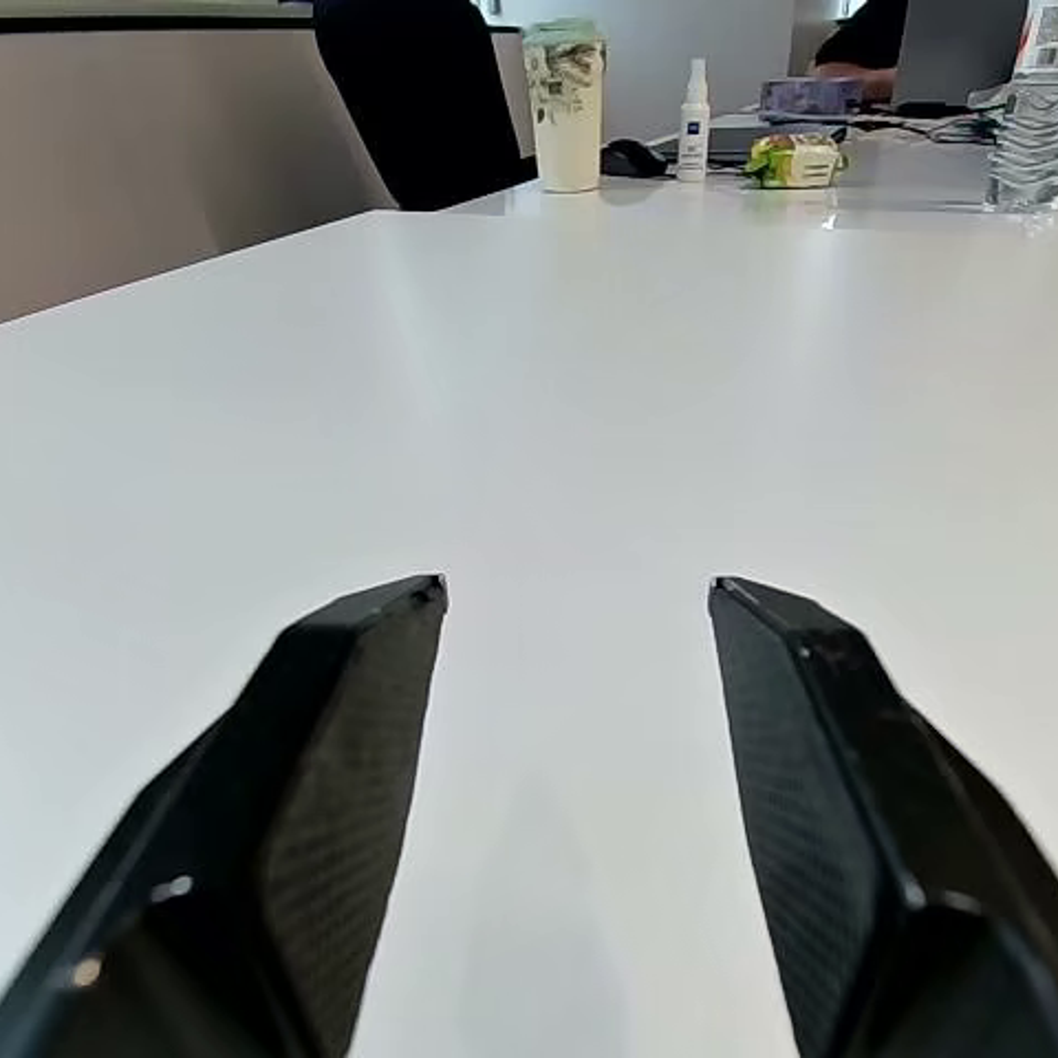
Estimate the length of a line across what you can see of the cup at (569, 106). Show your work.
Physical size: about 7.5 cm
Endpoints: (532, 106), (602, 106)
Size in the image = 602 - 532 = 70 px
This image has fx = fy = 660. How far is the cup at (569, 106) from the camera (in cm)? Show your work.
Distance = focal length * physical size / size in the image = 660 * 7.5 / 70 = 70.7 cm
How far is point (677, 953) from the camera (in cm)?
11.9
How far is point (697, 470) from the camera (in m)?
0.255
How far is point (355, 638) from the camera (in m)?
0.071
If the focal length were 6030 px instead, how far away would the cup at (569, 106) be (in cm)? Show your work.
Distance = focal length * physical size / size in the image = 6030 * 7.5 / 70 = 646.1 cm
